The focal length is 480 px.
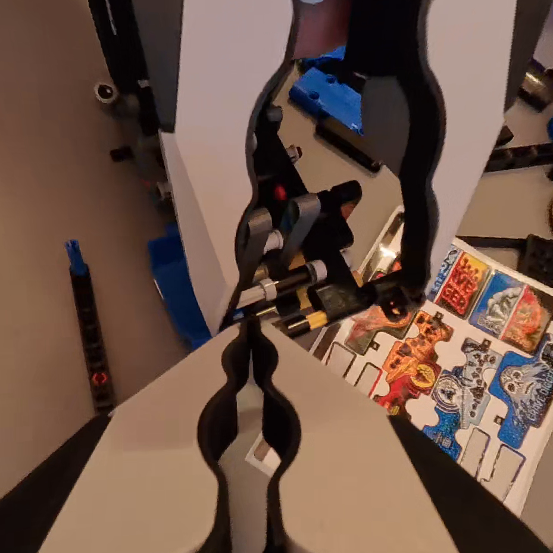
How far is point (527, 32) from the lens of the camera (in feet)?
0.468

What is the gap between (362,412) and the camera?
0.309ft

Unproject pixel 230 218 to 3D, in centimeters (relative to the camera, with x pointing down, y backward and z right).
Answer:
(-1.4, -13.5, -1.3)

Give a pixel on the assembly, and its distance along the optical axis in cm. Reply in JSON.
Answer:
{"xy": [298, 251], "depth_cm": 18.3}

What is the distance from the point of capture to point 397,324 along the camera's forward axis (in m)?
0.218

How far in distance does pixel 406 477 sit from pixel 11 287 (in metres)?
0.174

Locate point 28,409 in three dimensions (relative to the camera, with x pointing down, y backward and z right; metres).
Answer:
(0.050, -0.167, -0.092)

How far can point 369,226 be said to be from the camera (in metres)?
0.245

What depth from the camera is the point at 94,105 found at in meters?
0.248

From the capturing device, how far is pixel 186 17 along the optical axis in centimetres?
11.7

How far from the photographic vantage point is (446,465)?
3.20 inches

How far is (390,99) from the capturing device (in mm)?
165
